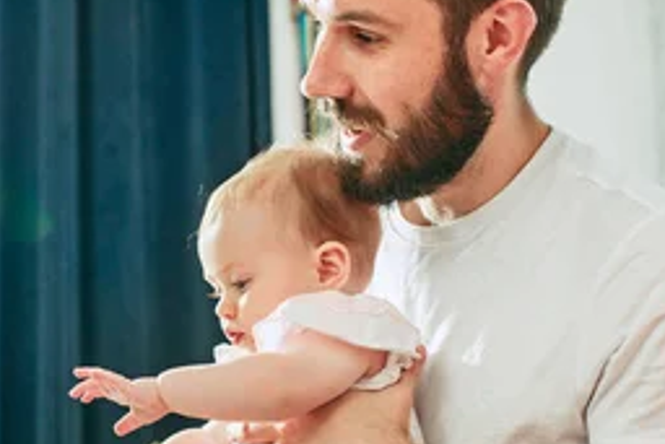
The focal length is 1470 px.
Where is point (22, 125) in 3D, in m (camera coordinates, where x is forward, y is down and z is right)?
(3.16, -0.21, -0.67)

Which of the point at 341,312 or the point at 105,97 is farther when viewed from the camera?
the point at 105,97

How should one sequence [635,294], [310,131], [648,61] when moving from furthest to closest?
[310,131]
[648,61]
[635,294]

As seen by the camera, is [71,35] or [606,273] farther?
[71,35]

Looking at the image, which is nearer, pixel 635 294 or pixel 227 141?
pixel 635 294

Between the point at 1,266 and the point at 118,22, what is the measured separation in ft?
1.99

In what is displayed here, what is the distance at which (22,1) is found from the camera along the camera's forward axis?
3.21 m

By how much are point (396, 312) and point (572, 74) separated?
38.9 inches

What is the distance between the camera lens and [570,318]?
1193 millimetres

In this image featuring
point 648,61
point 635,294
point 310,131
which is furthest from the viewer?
point 310,131

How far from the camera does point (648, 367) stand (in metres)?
1.13

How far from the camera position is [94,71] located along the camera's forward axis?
10.5ft

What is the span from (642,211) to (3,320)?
6.84ft

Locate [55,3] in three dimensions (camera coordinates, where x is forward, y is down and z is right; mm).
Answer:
(3183, -472, -599)

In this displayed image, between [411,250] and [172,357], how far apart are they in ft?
6.16

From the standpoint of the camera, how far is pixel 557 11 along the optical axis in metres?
1.40

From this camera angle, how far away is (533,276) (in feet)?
4.07

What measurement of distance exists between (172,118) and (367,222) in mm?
1923

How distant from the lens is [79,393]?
3.86 ft

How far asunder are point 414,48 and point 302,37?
1836mm

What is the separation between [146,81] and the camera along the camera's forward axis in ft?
10.6

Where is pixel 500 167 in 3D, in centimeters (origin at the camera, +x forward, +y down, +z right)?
(135, -5, 15)

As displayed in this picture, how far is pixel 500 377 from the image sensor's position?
1207 mm
